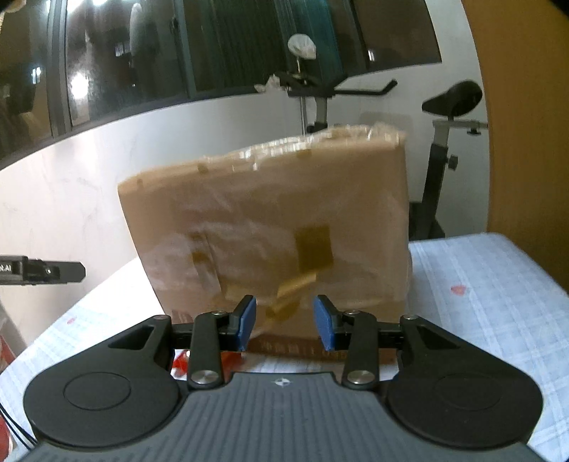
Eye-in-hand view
### what is distance of pixel x=88, y=124 to the camera
90.8 centimetres

### What depth does the camera see pixel x=217, y=344 at?
7.4 centimetres

### For this image, determine the depth of pixel x=194, y=435.
3.7 centimetres

### Camera distance of pixel x=419, y=219?
92.2 centimetres

### Taking depth into account, what's the distance between pixel x=315, y=190 and pixel x=217, y=344?
13.3 centimetres

